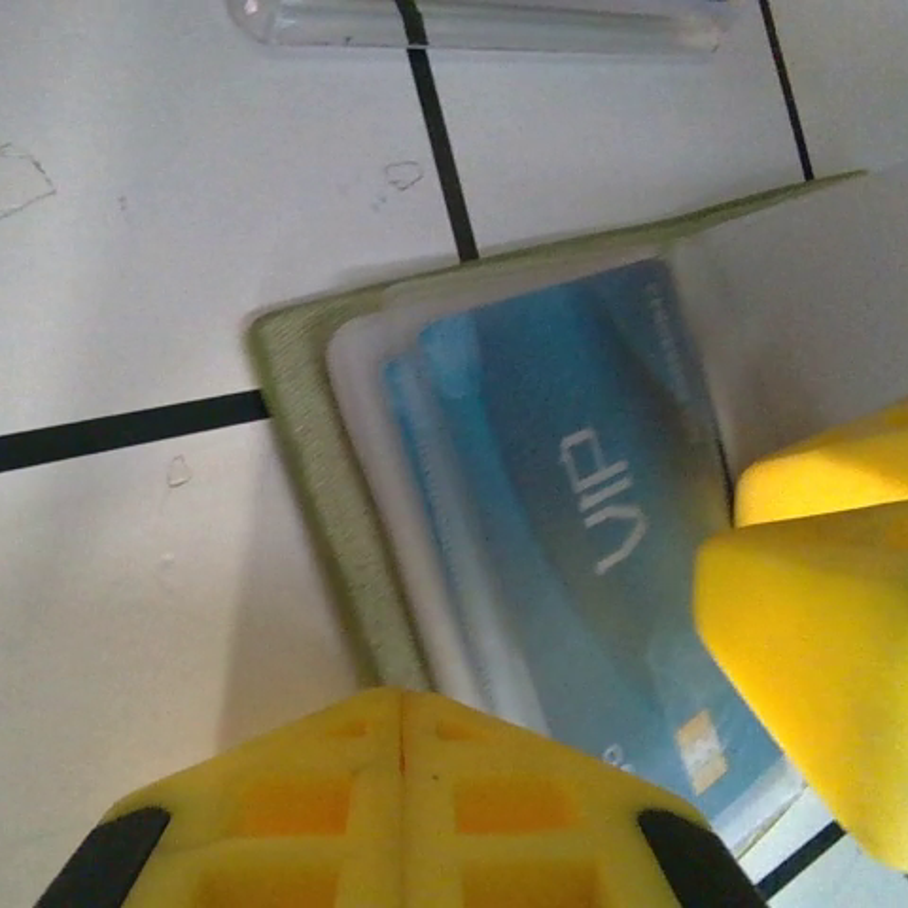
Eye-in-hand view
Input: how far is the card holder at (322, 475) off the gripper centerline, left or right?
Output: 9 mm left.
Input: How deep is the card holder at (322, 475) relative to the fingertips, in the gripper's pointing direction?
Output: 18 mm.
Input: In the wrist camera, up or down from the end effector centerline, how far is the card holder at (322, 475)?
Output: 27 mm up.
